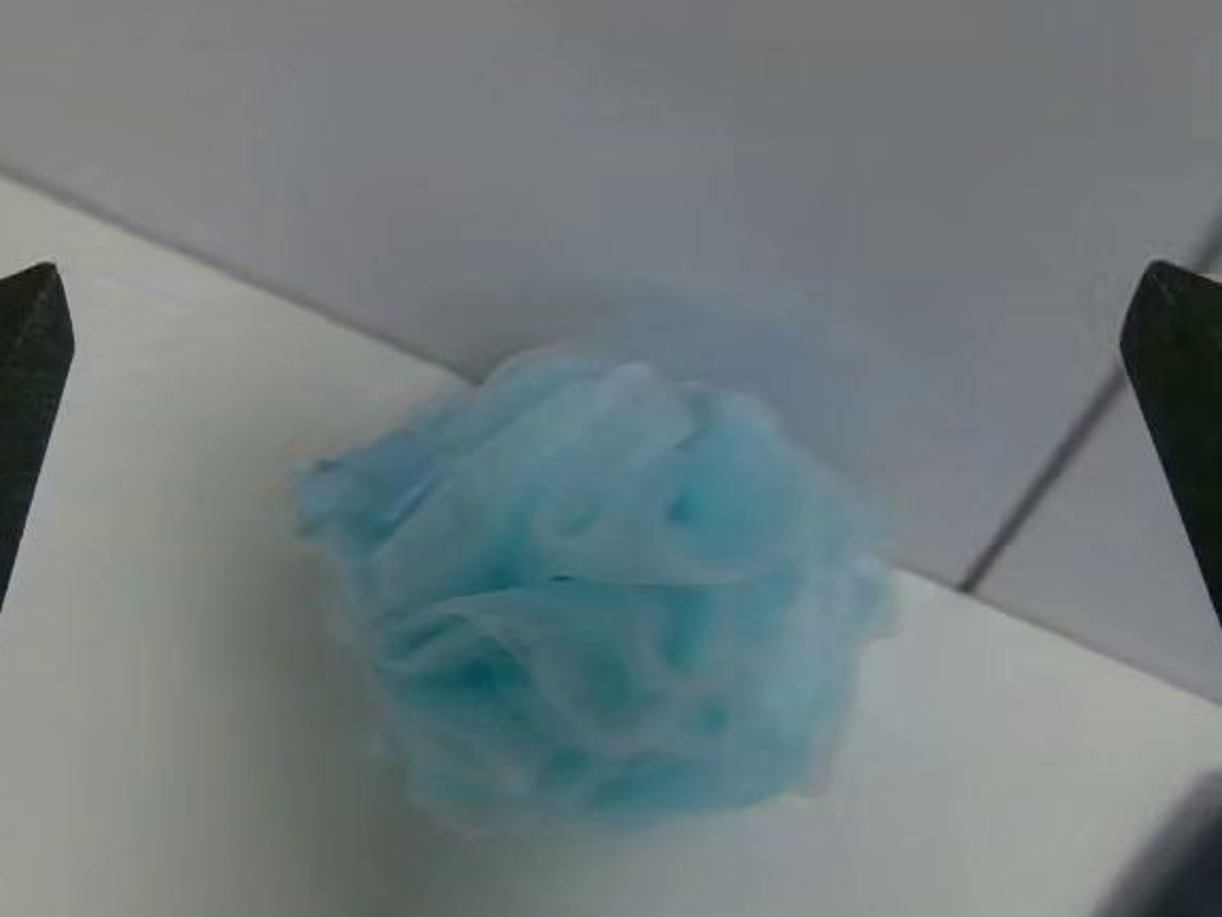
The breadth of the pouf at <597, 582> is about 139 millimetres.
From the lens, the pouf at <597, 582> is about 350 millimetres away.
